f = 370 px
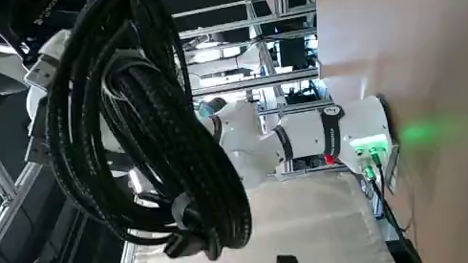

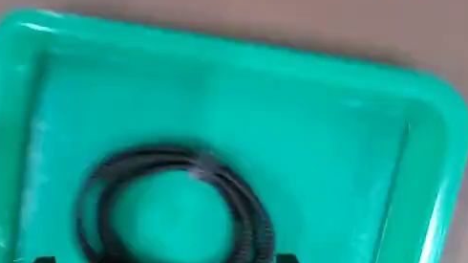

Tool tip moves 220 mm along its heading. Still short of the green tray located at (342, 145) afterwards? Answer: No.
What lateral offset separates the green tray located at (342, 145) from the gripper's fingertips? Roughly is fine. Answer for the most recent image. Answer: Right: 119 mm.
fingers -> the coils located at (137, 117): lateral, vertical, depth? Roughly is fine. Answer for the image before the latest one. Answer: Left: 17 mm, up: 57 mm, forward: 31 mm.
